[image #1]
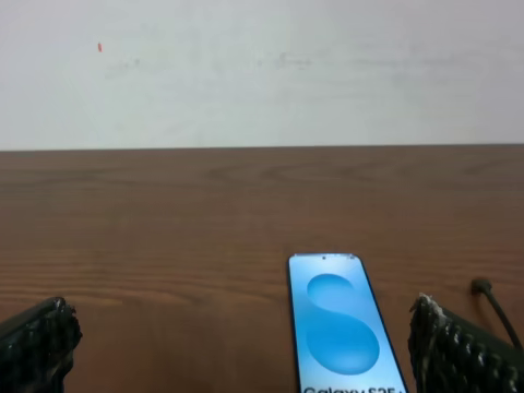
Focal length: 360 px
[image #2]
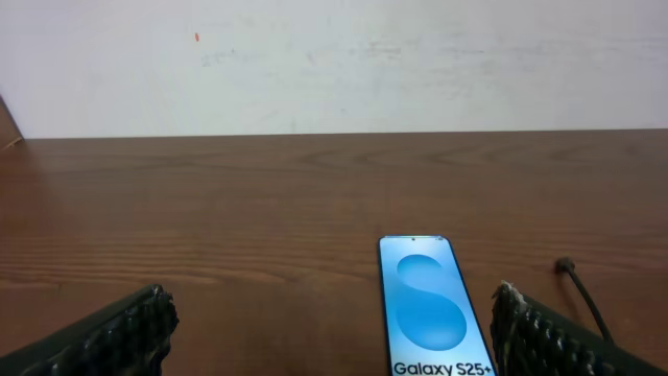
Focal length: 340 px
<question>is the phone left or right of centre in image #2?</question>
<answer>right</answer>
